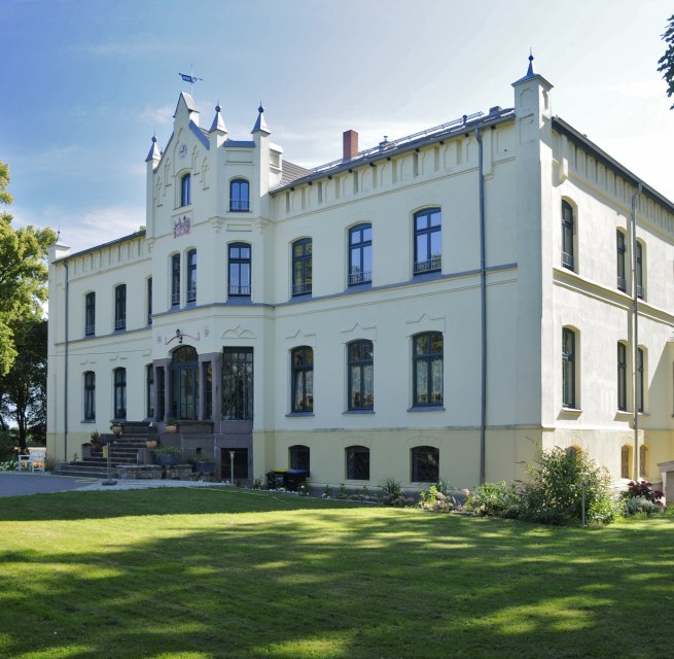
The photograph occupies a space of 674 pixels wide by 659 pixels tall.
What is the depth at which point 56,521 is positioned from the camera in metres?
13.8

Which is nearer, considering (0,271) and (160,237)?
(160,237)

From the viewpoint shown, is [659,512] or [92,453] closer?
[659,512]

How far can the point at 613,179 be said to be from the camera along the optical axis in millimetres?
24000

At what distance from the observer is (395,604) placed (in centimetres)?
824

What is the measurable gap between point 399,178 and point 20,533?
1463cm

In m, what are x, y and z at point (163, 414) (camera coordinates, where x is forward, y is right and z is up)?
(28.53, -6.11, -2.98)

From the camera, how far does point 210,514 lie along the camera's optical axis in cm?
1545

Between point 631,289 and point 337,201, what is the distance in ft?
31.1

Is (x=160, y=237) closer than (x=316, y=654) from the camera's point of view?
No

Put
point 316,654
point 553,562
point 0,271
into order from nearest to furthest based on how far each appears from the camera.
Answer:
1. point 316,654
2. point 553,562
3. point 0,271

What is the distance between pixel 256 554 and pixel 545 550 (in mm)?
4339

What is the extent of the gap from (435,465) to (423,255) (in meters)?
5.72

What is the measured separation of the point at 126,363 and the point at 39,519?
18.5 meters

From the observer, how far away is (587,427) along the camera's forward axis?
2131cm

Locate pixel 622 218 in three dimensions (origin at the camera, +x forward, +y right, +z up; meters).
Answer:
(24.61, 8.64, 3.35)

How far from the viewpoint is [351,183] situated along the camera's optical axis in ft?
79.5

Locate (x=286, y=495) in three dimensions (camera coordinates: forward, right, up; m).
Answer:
(20.38, -1.27, -4.17)

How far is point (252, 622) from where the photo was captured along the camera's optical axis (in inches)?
298

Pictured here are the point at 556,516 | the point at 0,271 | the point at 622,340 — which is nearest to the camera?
the point at 556,516

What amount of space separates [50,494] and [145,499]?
2284 millimetres

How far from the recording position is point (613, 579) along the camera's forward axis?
971cm

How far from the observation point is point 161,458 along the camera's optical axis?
24766 millimetres
